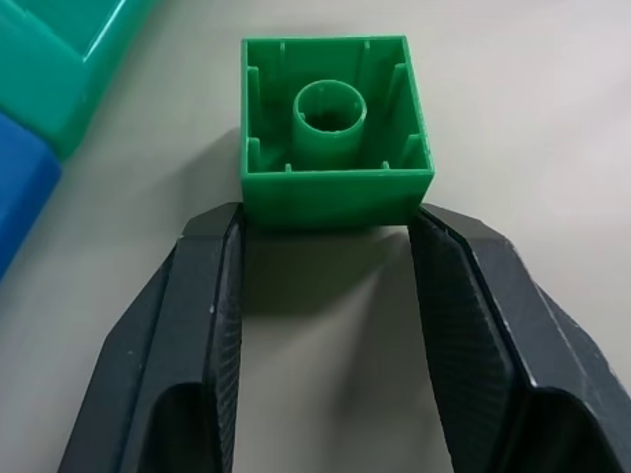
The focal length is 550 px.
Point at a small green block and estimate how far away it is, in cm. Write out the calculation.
Pixel: (334, 134)
Opposite edges: (335, 38), (338, 227)
Size in the image = √((338 - 335)² + (227 - 38)²) = 189 px
True size ≈ 3.3 cm
Distance from the camera = focal length · true size / size in the image = 550 · 3.3 / 189 = 9.6 cm
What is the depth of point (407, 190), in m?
0.085
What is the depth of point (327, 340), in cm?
9.4
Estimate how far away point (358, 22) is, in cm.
13.1
